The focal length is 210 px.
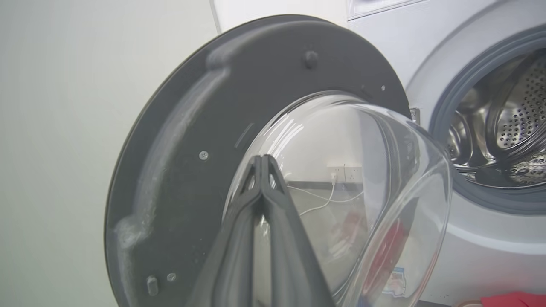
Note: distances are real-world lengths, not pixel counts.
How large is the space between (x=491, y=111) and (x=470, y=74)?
0.081 metres

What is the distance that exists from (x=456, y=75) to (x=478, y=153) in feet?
0.536

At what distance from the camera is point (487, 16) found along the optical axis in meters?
0.301

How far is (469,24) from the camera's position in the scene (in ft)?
1.032

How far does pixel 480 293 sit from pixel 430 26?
0.588 meters

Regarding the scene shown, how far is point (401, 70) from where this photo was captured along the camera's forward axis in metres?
0.373

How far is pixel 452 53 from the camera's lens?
343 mm

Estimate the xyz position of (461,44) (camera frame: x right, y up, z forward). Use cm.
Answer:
(32.1, 17.4, 33.2)

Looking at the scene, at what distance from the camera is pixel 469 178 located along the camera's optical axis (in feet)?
1.318

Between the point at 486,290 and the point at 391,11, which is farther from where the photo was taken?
the point at 486,290

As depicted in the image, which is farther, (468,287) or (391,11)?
(468,287)

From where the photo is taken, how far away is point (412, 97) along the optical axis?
0.393m

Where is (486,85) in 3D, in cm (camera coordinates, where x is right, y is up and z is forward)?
(37.5, 10.8, 34.3)

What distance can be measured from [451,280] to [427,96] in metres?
0.435

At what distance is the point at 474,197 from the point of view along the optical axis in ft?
1.330

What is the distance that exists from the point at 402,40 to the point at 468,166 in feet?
0.923

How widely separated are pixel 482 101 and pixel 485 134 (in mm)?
66

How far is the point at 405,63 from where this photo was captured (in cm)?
36.7

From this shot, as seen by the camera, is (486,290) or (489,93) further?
(486,290)

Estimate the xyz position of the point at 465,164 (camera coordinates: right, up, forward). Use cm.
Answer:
(38.8, -3.4, 39.9)

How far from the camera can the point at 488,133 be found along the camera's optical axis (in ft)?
1.212
